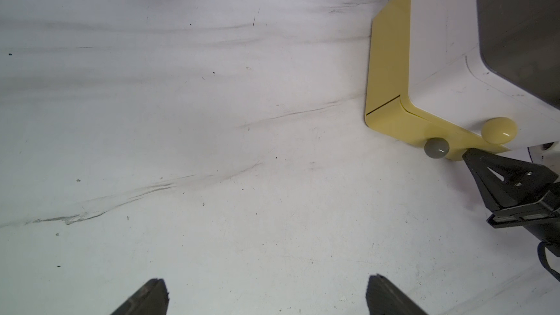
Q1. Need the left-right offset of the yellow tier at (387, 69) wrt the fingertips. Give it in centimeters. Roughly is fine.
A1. Looks like 18 centimeters right.

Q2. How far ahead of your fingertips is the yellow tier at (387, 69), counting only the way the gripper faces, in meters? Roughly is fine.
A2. Roughly 0.26 meters ahead of the tips.

